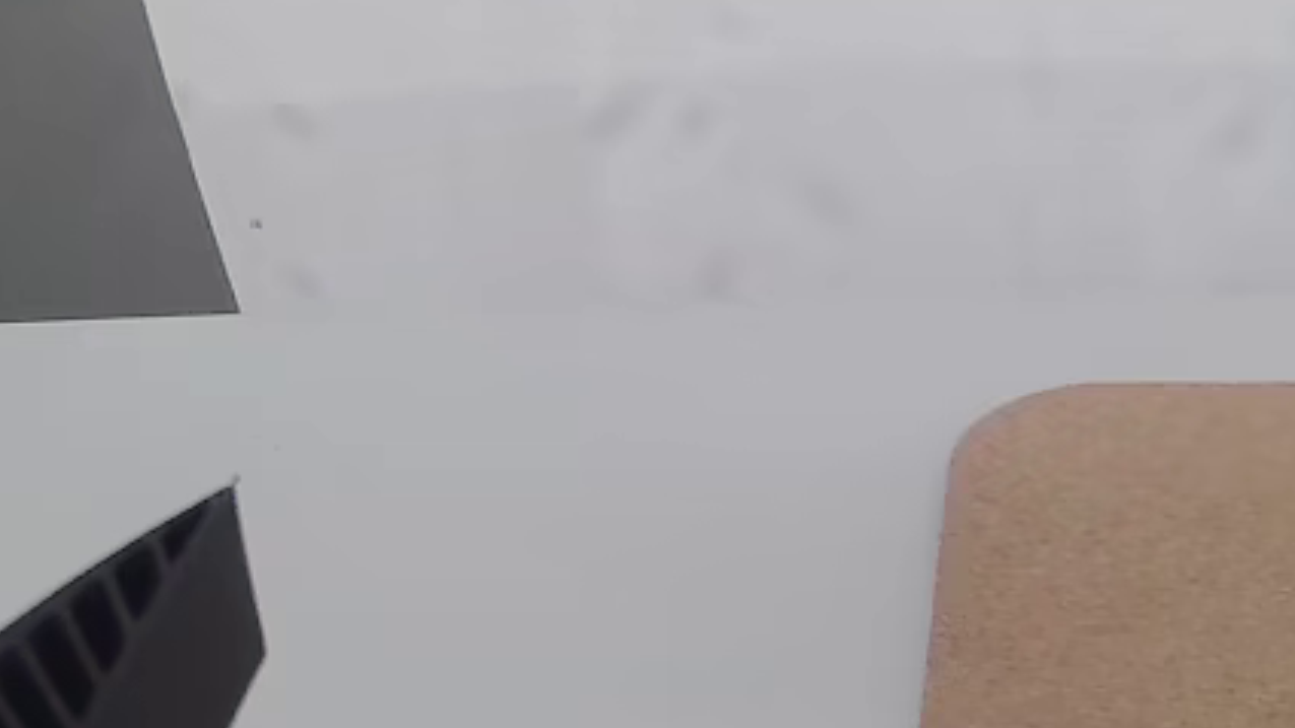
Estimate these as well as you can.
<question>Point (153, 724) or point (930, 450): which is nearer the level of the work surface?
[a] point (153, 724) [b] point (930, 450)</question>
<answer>[b]</answer>
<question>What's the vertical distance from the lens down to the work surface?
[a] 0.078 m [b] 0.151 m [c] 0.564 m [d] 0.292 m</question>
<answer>[d]</answer>
